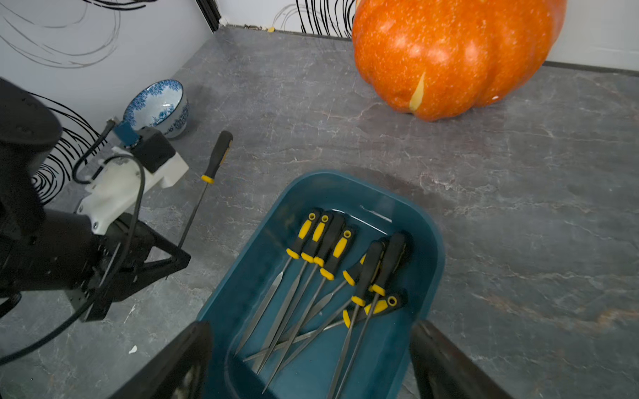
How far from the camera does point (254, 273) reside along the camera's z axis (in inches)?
9.91

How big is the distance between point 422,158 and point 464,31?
13.2 cm

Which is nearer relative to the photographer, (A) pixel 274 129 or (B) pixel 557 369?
(B) pixel 557 369

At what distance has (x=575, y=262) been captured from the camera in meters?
0.238

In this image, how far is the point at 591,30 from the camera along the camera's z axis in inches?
13.03

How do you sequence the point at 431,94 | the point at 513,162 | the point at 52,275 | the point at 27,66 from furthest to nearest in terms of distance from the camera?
the point at 27,66 → the point at 513,162 → the point at 431,94 → the point at 52,275

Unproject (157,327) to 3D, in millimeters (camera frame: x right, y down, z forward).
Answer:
(-200, 147, 286)

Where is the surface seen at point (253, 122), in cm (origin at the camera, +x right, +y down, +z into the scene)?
(-11.9, -12.8, 41.8)

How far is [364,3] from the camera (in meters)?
0.276

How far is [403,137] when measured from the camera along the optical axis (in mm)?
340

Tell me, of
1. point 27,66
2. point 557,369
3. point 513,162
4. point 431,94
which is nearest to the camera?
point 557,369

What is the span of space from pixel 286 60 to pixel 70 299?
47.0cm

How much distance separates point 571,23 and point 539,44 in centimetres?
17.6

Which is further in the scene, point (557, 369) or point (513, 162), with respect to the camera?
point (513, 162)

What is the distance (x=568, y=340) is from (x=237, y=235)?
13.74 inches

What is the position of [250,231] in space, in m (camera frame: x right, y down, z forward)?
(-0.095, 0.041, 0.321)

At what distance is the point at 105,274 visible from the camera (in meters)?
0.173

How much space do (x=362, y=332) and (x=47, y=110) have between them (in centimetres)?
28.4

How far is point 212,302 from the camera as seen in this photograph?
0.216 m

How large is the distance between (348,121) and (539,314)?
0.985ft

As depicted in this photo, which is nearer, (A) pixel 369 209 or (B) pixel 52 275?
(B) pixel 52 275

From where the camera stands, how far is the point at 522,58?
0.244 meters

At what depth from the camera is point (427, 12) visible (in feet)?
0.793
